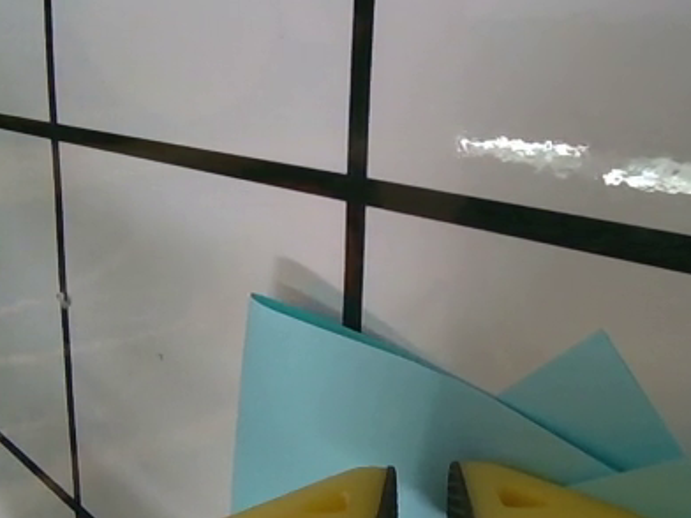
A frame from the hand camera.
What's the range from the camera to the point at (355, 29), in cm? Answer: Approximately 9.6 centimetres.
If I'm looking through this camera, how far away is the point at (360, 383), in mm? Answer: It's 104 millimetres away.
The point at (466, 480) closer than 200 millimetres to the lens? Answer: Yep
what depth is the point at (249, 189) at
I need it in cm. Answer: It's about 11.9 centimetres away.
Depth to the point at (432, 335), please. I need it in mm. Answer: 95 millimetres or so.
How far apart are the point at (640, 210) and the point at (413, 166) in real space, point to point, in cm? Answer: 3.2 centimetres or so.
